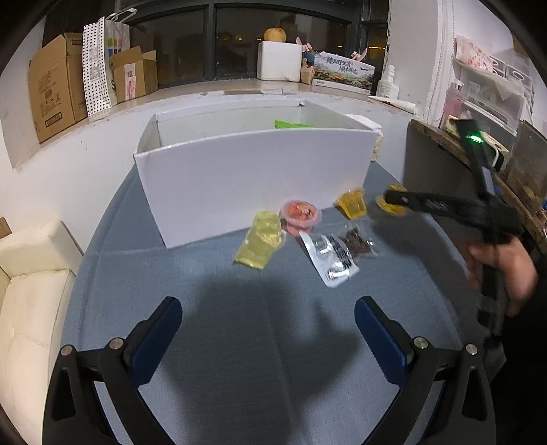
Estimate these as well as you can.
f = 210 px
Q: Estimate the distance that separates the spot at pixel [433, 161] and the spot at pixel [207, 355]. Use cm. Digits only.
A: 102.8
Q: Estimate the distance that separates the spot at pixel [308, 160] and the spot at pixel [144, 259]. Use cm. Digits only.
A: 21.8
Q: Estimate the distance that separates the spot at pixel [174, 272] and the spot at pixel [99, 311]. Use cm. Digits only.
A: 10.1
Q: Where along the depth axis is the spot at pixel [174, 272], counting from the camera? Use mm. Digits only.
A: 204
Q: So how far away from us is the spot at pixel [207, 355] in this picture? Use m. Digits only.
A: 0.149
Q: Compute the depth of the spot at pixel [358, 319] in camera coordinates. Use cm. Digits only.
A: 10.1
